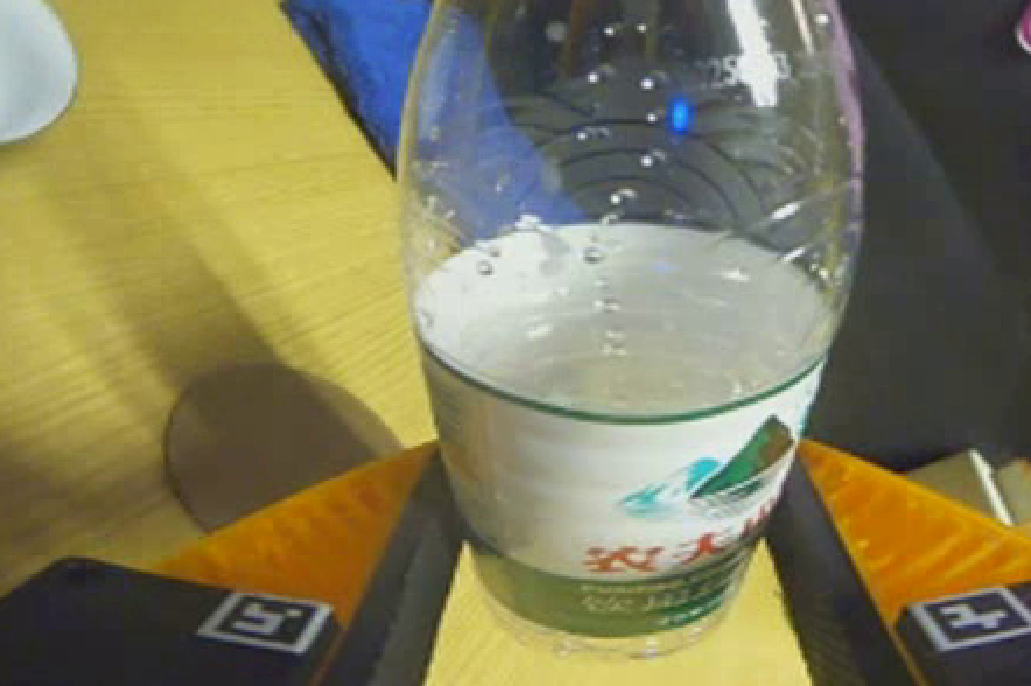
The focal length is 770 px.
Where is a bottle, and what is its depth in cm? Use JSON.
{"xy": [635, 143], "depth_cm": 8.5}
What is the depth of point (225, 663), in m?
0.064
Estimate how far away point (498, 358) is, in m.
0.098
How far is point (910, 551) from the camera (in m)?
0.099
